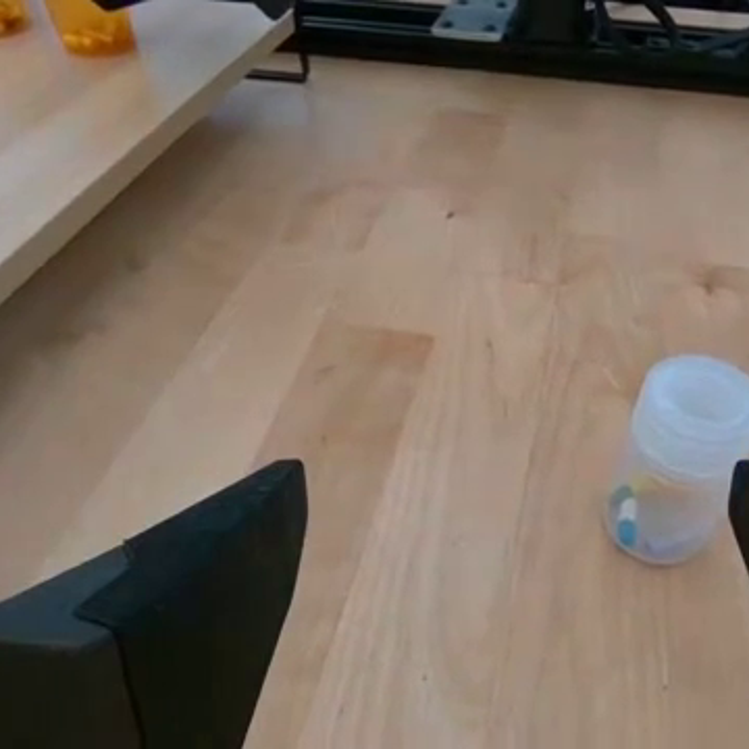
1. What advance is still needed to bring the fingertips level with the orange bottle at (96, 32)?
About 31.5 centimeters along the axis.
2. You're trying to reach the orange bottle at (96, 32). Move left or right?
Should be left.
